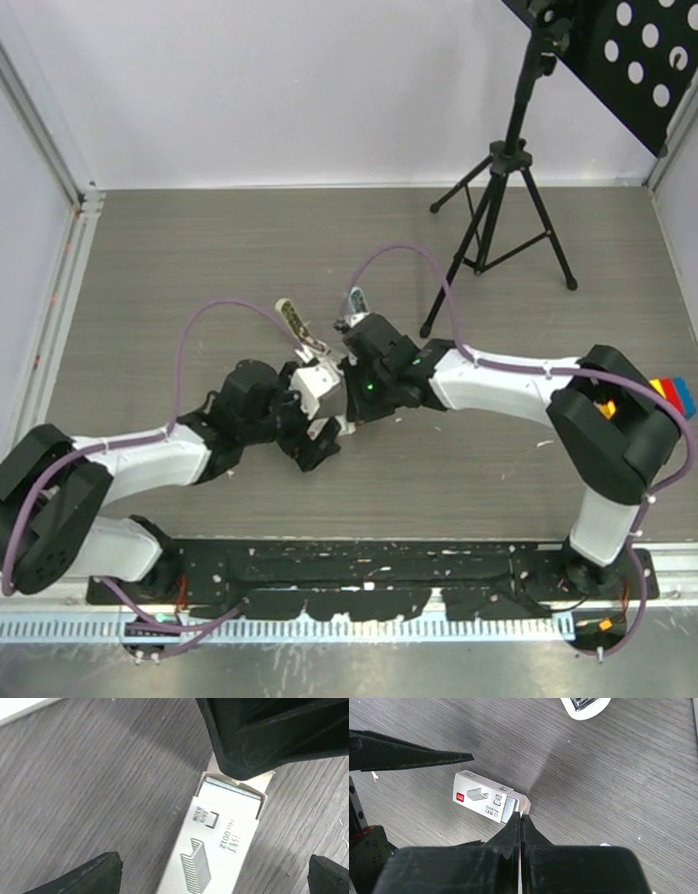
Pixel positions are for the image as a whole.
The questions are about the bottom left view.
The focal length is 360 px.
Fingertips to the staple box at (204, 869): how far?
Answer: 6mm
